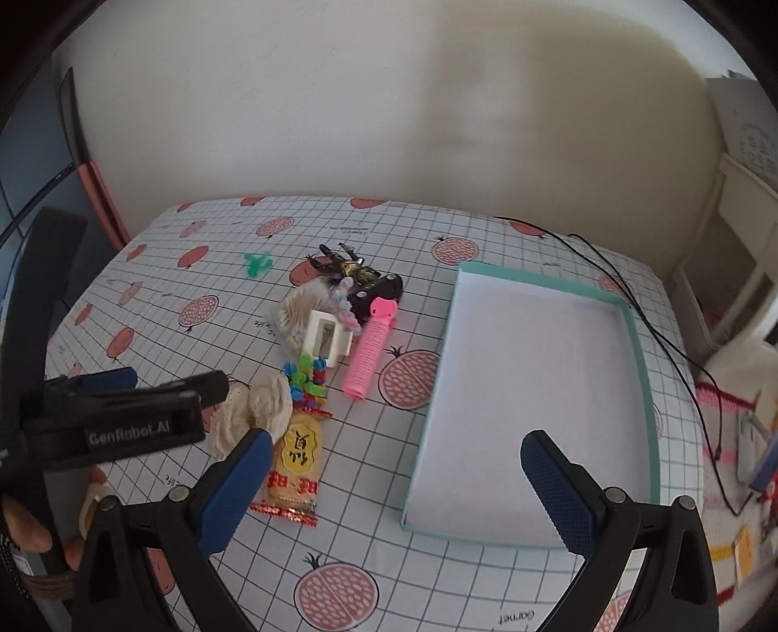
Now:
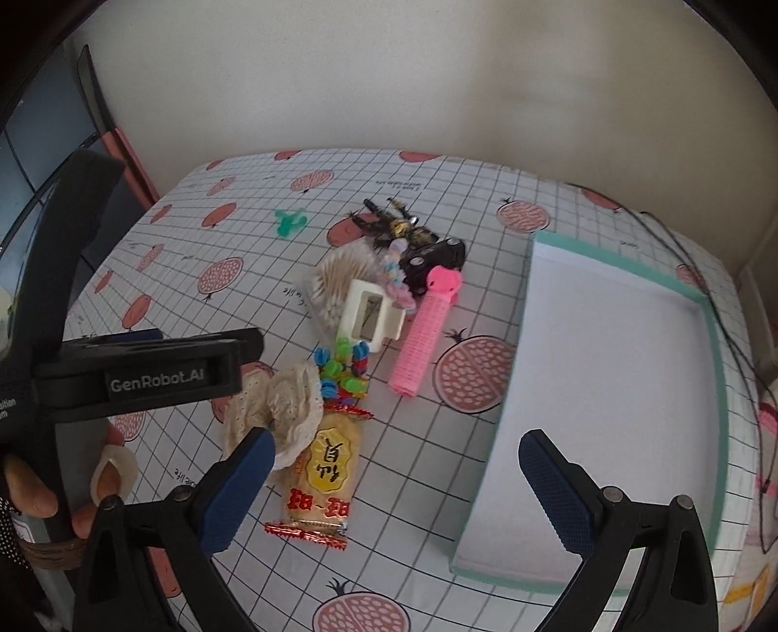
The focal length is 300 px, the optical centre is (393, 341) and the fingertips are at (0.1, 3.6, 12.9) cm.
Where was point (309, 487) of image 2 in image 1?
[284, 469]
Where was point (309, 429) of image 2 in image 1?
[283, 420]
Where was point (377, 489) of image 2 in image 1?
[339, 473]
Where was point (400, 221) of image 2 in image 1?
[349, 262]
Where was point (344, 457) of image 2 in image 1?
[310, 446]
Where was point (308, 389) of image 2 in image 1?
[280, 392]
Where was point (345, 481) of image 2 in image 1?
[312, 465]
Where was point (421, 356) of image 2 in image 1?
[367, 367]
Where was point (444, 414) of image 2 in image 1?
[388, 411]
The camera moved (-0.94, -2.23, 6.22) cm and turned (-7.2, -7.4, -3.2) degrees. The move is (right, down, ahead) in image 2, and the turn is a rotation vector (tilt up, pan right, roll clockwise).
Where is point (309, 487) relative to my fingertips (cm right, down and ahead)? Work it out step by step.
Match in image 1: (284, 469)
Lens distortion: large, but it has little effect on this depth
Corrected for the turn = (284, 469) rotated by (7.2, 7.4, 3.2) degrees = (324, 418)
Disparity in y = 418 - 487 = -69 px
Pixels from centre = 418 - 341 = 77 px
Depth = (focal length * move down - pixels from centre * move ahead) / disparity = (300 * (-2.23) - 77 * 6.22) / (-69) = (-669 - 478.94) / (-69) = -1147.94 / (-69) = 16.6 cm
Right of the camera: about -5.3 cm
Down from the camera: about 9.1 cm
From the fingertips = (right, down, depth) - fingertips = (-5.3, 9.1, 16.6) - (0.1, 3.6, 12.9) = (-5.4, 5.5, 3.7) cm
Would closing now pinch that exact spot? no
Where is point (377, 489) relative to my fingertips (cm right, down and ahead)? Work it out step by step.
Match in image 1: (339, 473)
Lens distortion: small
Corrected for the turn = (339, 473) rotated by (7.2, 7.4, 3.2) degrees = (374, 427)
Disparity in y = 427 - 489 = -62 px
Pixels from centre = 427 - 341 = 86 px
Depth = (focal length * move down - pixels from centre * move ahead) / disparity = (300 * (-2.23) - 86 * 6.22) / (-62) = (-669 - 534.92) / (-62) = -1203.92 / (-62) = 19.4 cm
Right of the camera: about -1.1 cm
Down from the camera: about 10.5 cm
From the fingertips = (right, down, depth) - fingertips = (-1.1, 10.5, 19.4) - (0.1, 3.6, 12.9) = (-1.2, 6.9, 6.5) cm
Would closing now pinch that exact spot? no
